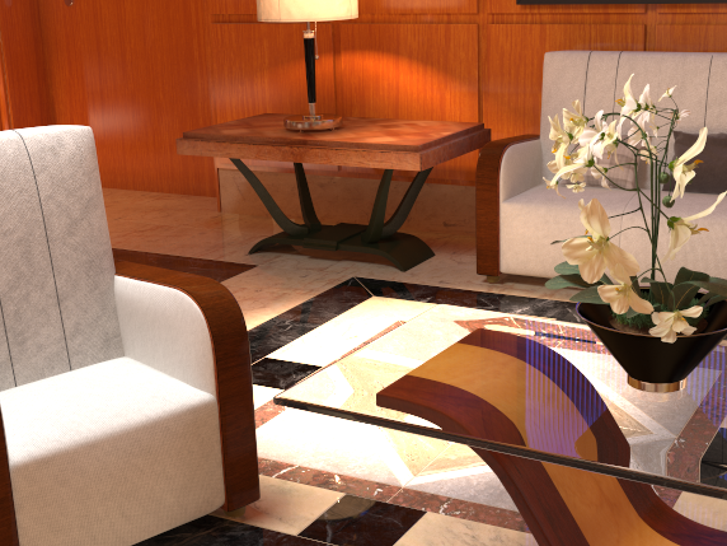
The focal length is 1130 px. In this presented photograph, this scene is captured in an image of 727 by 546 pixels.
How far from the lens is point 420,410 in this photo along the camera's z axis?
222 cm

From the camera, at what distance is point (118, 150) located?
7.05 m

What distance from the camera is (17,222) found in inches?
109

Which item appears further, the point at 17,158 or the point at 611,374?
the point at 17,158

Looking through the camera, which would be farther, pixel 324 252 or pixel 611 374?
pixel 324 252

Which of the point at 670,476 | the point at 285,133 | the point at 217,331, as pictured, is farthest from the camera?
the point at 285,133

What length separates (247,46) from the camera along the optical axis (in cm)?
594

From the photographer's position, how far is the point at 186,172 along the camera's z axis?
269 inches

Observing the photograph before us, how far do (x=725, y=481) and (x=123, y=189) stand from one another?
225 inches

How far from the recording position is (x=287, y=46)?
582 cm

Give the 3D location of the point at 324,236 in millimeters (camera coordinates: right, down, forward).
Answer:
(-179, -172, 5252)

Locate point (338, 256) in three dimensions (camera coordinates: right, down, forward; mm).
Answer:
(-116, -78, 5326)

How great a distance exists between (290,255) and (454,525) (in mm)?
2758

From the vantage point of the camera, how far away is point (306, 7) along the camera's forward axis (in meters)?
4.81

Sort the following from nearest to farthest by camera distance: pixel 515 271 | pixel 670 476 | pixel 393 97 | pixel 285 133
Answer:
1. pixel 670 476
2. pixel 515 271
3. pixel 285 133
4. pixel 393 97

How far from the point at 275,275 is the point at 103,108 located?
2536 millimetres

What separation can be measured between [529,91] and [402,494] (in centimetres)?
277

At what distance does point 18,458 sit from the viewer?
242 centimetres

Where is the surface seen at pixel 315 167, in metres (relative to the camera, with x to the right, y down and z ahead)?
(-0.25, -0.55, 5.92)

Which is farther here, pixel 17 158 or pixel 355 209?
pixel 355 209

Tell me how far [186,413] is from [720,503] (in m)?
1.35

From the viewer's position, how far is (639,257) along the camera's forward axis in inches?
172

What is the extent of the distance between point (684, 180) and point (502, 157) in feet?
8.41
